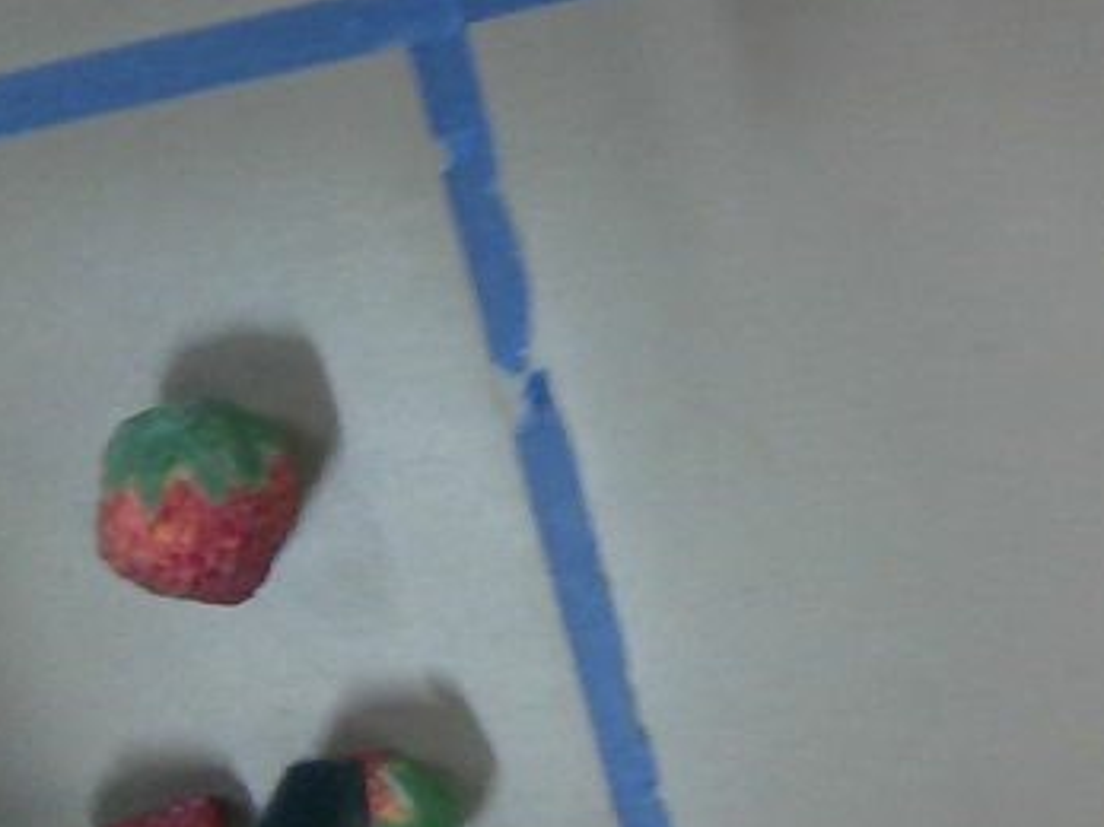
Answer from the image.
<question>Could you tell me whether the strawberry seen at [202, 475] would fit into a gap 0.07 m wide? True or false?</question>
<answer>true</answer>
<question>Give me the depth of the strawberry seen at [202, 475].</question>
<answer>The camera sees the strawberry seen at [202, 475] at a depth of 0.230 m.</answer>
